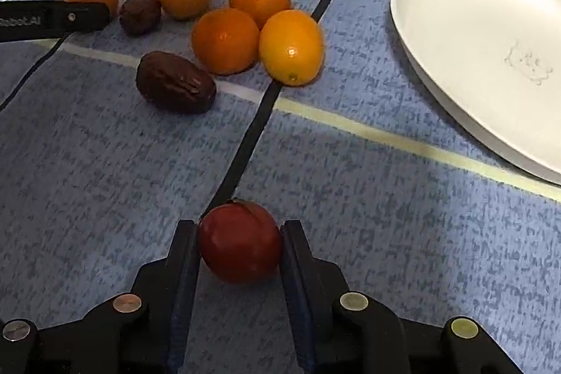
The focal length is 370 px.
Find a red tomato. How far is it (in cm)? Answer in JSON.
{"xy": [239, 238], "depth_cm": 10.6}
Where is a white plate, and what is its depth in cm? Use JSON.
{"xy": [516, 61], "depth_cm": 17.0}
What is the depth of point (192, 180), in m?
0.16
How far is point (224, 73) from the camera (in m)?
0.19
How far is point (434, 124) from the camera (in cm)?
15.7
